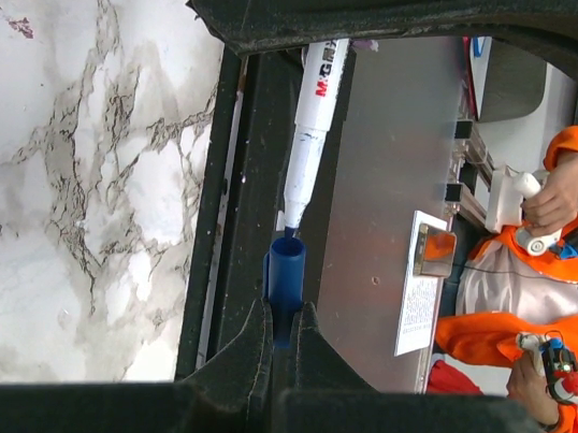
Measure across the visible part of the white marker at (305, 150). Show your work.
Actual span ≈ 5.2 cm
Edge pixels: (287, 233), (330, 41)
Apparent span = √((330 - 287)² + (233 - 41)²) = 197 px
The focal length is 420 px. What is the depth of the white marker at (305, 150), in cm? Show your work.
Distance from the camera = focal length × actual span / apparent span = 420 × 5.2 / 197 = 11.1 cm
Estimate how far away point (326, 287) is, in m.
0.406
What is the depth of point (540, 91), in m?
2.062
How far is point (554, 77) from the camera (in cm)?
209.6
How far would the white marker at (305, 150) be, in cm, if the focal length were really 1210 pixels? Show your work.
Distance from the camera = focal length × actual span / apparent span = 1210 × 5.2 / 197 = 31.9 cm
